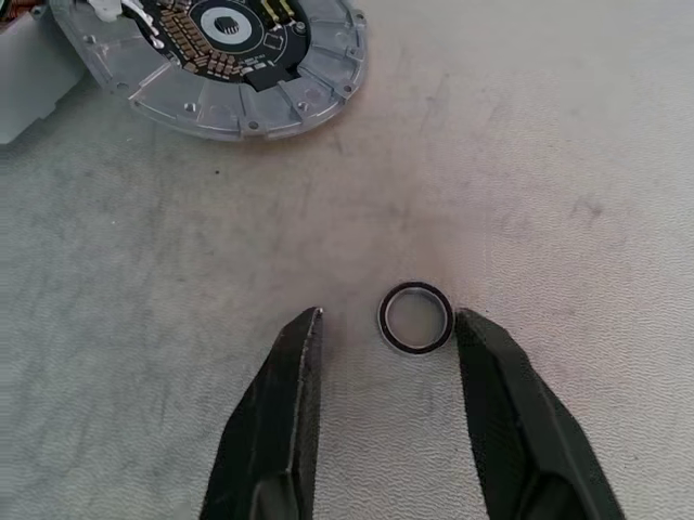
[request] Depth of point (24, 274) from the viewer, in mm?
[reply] It's 101 mm away.
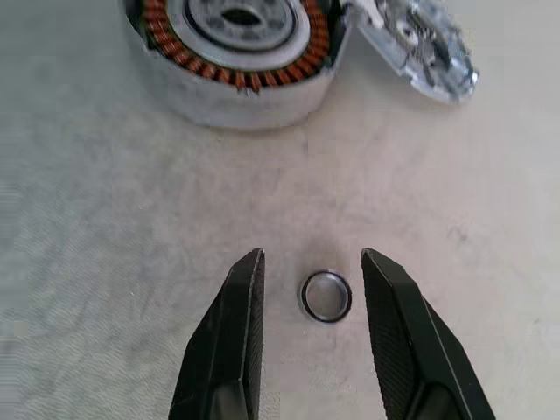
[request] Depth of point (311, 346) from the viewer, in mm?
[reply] It's 116 mm away.
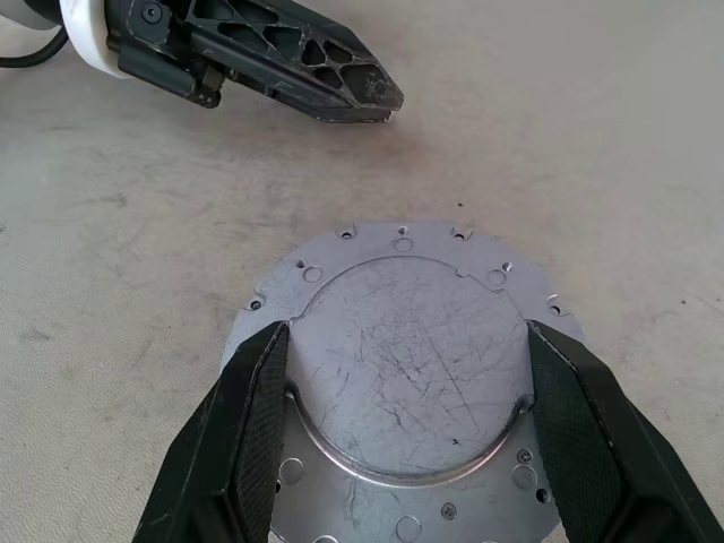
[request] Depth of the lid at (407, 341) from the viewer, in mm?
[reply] It's 102 mm away.
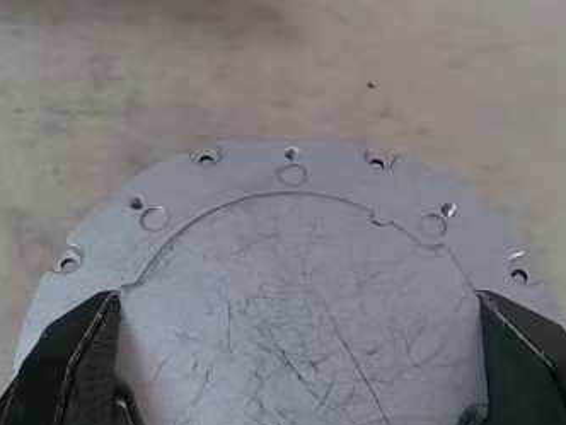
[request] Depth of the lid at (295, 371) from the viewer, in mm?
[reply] It's 100 mm away.
